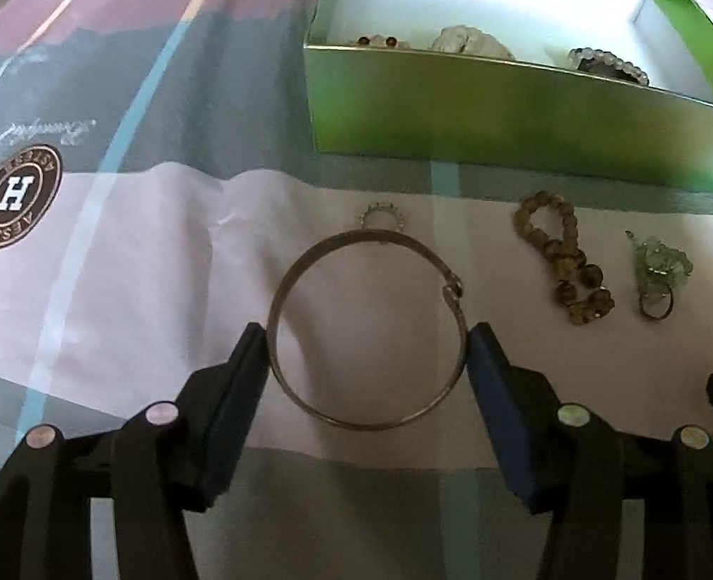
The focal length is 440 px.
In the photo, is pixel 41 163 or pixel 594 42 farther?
pixel 594 42

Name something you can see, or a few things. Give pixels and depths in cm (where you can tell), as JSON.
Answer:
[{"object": "thin metal bangle", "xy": [369, 329]}, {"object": "open green box", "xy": [507, 118], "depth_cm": 18.7}, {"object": "small ring", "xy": [383, 216]}, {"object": "brown bead bracelet", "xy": [561, 266]}]

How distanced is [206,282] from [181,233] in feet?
0.097

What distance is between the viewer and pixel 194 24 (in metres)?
0.276

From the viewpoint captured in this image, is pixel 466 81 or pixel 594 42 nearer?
pixel 466 81

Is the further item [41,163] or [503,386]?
[41,163]

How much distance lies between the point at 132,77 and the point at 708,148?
38.2cm

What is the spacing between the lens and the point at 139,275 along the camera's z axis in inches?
7.69

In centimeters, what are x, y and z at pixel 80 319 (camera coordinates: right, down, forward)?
(-13.7, 2.0, 18.7)

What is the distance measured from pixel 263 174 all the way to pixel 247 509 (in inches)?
6.31

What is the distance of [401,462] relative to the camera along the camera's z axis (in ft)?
0.544

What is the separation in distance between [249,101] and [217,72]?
0.138 ft

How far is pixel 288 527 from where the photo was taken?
15.5 cm

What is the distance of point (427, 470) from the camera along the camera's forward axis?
0.164m

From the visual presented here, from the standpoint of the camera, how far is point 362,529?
15.5cm

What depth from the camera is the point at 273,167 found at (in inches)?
8.65

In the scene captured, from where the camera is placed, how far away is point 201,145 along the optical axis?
0.226m

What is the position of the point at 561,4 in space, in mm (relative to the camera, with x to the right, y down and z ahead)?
(180, -240, 285)
